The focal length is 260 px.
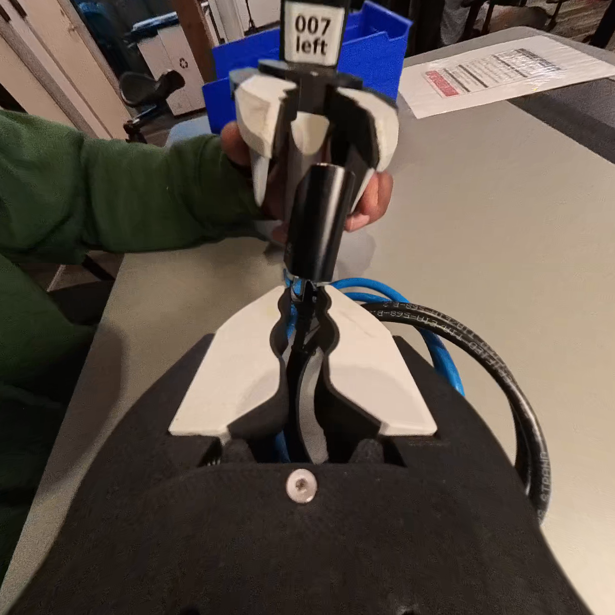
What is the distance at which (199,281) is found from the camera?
0.932 ft

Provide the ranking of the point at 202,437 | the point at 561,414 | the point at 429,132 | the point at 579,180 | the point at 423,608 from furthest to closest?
the point at 429,132, the point at 579,180, the point at 561,414, the point at 202,437, the point at 423,608

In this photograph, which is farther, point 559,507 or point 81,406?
point 81,406

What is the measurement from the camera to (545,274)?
21.4 centimetres

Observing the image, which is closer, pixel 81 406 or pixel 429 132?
pixel 81 406

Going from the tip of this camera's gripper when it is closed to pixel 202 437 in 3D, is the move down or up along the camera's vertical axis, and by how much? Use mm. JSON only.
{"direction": "down", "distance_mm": 40}

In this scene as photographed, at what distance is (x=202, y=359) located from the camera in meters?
0.084

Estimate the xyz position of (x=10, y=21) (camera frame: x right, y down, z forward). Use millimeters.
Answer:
(-2171, -2087, 1886)

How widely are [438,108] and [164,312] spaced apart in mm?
490

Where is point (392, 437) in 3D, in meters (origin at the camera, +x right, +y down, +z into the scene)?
(0.021, 0.031, 0.062)

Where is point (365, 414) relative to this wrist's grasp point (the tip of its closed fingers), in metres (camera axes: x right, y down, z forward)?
(0.016, 0.036, -0.078)

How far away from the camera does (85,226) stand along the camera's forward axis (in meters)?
0.298

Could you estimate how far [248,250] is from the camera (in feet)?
0.978

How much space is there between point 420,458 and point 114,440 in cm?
7.2

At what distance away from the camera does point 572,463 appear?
0.147m

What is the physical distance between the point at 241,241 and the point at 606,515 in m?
0.346

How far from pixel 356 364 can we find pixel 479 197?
29.4 cm

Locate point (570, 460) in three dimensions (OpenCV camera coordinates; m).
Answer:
(0.151, 0.088, 0.148)

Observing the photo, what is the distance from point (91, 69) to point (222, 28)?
8.440 feet

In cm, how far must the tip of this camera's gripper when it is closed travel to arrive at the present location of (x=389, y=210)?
20.4

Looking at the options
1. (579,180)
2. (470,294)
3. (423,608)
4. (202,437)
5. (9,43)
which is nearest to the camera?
(423,608)

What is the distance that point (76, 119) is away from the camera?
7.646 feet

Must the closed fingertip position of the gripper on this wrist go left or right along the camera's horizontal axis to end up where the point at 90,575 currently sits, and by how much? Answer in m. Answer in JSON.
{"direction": "left", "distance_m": 0.032}

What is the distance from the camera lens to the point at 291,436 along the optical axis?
139 millimetres

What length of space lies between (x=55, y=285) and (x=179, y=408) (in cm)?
224.5

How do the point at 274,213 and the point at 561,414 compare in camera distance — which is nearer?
the point at 561,414

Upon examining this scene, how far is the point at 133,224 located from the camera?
0.292 meters
